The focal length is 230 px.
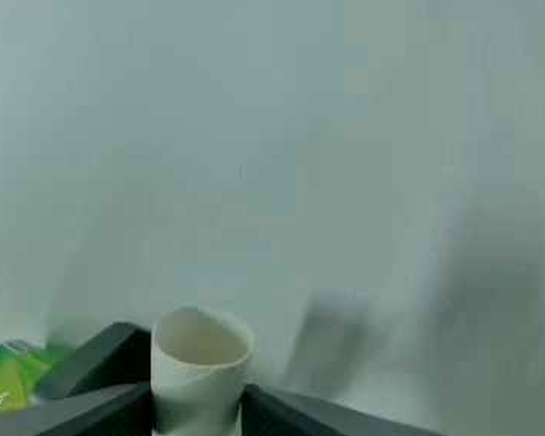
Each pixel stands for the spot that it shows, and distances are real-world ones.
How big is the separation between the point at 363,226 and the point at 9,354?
0.274 m

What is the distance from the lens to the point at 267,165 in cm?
14.5

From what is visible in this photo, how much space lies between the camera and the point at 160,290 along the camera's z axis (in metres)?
0.139

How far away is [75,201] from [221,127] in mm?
122

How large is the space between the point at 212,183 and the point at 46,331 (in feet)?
0.688

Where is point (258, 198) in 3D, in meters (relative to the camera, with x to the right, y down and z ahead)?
(-0.009, -0.012, 0.145)

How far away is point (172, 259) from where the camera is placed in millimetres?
140

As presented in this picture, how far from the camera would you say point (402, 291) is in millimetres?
154

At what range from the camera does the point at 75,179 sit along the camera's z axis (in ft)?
0.435

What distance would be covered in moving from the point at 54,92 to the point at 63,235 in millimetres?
126

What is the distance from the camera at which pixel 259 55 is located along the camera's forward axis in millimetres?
144

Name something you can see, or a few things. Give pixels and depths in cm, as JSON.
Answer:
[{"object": "empty cardboard tube", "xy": [200, 384], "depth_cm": 6.8}, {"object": "white wall", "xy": [320, 148], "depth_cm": 14.8}]

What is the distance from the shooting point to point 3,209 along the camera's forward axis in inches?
4.85

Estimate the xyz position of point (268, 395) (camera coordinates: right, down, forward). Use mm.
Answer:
(3, 73, 81)

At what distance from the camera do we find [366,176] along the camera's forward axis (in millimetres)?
150
